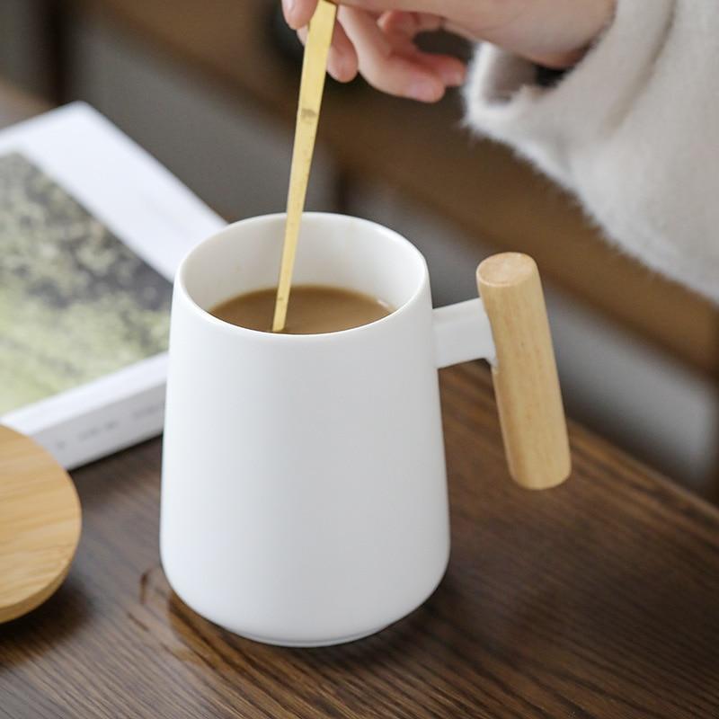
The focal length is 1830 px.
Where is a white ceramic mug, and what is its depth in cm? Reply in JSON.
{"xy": [307, 439], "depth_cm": 57.1}
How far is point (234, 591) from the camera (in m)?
0.599
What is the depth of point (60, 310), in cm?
76.0
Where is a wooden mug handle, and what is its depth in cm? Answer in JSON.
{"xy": [524, 371], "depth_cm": 60.6}
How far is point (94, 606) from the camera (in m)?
0.632
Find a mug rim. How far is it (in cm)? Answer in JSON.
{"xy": [308, 336], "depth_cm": 55.9}
